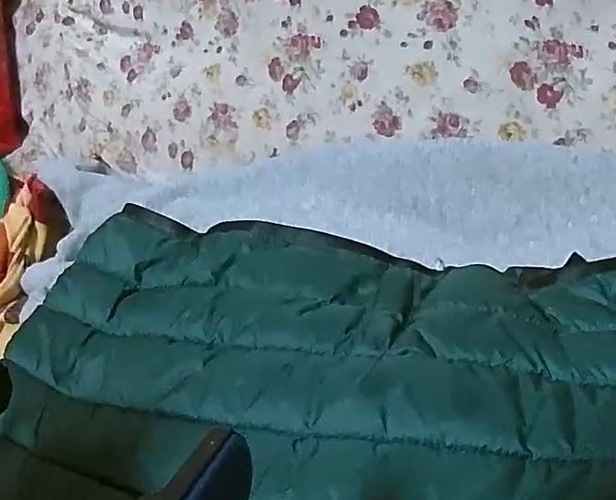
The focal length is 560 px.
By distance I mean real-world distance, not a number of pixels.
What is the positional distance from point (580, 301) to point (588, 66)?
0.915ft

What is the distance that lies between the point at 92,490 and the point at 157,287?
134 mm

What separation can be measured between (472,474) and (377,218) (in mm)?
324

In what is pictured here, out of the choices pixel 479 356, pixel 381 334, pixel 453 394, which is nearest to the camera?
pixel 453 394

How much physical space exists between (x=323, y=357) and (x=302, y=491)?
6.3 centimetres

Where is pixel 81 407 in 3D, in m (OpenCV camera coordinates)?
(-0.113, 0.071, 0.250)

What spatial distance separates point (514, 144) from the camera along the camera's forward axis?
1.438 ft

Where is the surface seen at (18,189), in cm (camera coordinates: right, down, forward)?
(-37.3, -7.6, 64.6)

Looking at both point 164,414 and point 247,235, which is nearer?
point 164,414

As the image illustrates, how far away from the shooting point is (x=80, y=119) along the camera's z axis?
71.5 centimetres

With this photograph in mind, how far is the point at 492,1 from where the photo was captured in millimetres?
460

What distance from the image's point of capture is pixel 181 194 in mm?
569

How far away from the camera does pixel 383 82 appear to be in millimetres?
514

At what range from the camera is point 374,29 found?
0.516 metres

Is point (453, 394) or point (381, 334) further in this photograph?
point (381, 334)

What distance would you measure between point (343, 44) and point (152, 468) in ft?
1.446

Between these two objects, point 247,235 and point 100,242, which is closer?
point 247,235

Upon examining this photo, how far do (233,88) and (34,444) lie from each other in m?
0.453

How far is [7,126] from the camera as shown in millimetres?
787

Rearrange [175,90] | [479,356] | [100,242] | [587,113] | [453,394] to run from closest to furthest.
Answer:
1. [453,394]
2. [479,356]
3. [100,242]
4. [587,113]
5. [175,90]

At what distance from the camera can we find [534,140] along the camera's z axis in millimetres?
448

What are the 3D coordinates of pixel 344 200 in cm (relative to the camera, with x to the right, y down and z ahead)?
(3.1, -4.3, 49.6)

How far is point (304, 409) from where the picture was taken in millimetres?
204
